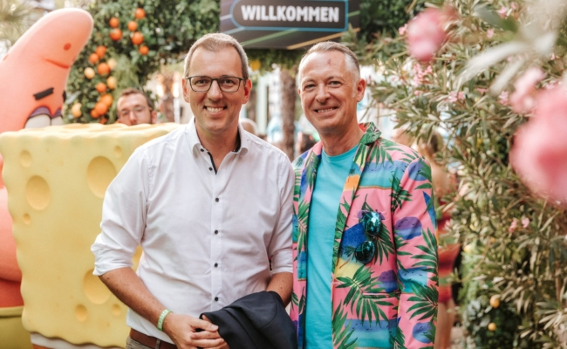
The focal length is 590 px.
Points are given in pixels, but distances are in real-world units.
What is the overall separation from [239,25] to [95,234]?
8.20 feet

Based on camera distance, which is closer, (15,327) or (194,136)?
(194,136)

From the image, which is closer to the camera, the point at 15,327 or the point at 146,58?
the point at 15,327

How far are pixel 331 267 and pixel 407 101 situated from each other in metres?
1.70

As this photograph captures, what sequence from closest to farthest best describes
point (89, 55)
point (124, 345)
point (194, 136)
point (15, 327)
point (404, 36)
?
point (194, 136), point (124, 345), point (15, 327), point (404, 36), point (89, 55)

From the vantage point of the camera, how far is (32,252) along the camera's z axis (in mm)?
2863

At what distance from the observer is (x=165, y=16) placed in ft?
15.8

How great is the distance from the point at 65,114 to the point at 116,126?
7.07 ft

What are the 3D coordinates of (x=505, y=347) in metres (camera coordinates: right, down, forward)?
(1.61, 1.26, 4.29)

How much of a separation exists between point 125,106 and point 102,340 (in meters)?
2.13

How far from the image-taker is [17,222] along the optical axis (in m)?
2.88

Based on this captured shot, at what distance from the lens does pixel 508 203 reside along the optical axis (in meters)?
3.21

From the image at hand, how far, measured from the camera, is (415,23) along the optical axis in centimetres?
259

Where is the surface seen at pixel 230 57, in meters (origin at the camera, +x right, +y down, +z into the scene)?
(-0.18, -0.40, 2.03)

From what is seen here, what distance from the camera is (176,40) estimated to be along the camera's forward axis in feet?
16.0

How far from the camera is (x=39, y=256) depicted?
9.36ft

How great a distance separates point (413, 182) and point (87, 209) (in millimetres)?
1585

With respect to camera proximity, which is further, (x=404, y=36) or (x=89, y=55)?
(x=89, y=55)

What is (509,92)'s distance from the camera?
2.55 meters

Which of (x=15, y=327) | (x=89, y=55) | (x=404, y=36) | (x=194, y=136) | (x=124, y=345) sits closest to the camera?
(x=194, y=136)

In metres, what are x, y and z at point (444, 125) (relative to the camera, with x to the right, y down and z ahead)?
(0.93, -0.28, 3.41)

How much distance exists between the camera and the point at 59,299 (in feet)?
9.33

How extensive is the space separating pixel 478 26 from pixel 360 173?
4.49 feet
